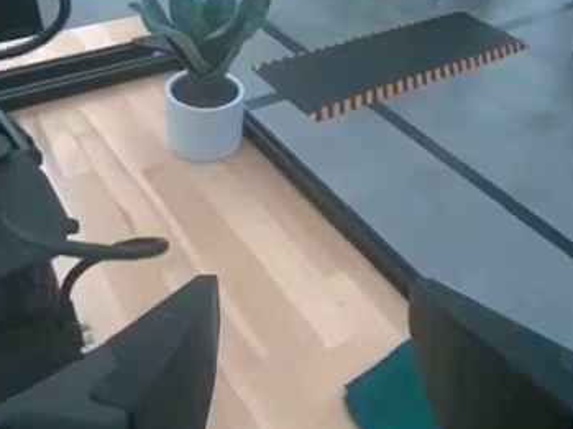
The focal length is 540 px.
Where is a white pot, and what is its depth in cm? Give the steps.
Pixel: (206, 129)
Edge pixels: (166, 116), (242, 116)
Apparent size = 242 - 166 = 76 px
True size ≈ 9.0 cm
Distance = focal length · true size / apparent size = 540 · 9.0 / 76 = 63.9 cm
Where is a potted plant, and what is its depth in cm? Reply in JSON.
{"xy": [206, 27], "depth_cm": 56.1}
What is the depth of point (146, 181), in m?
0.627
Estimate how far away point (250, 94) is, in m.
2.433
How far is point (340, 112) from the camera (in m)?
2.370
